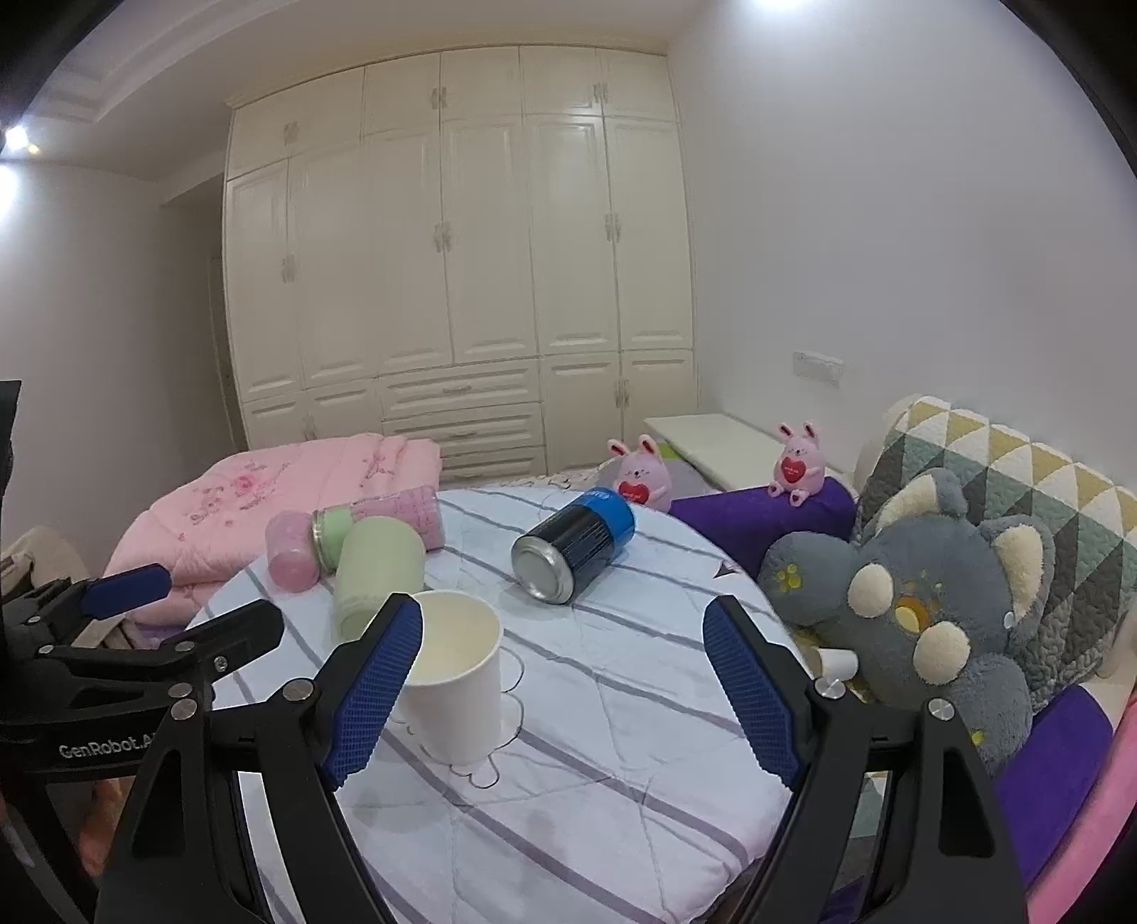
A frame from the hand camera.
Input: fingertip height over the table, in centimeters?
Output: Approx. 14.1 centimetres.
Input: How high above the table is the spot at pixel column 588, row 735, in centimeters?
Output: Approx. 0.0 centimetres.
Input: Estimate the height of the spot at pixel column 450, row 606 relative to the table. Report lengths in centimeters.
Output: Approx. 7.6 centimetres.
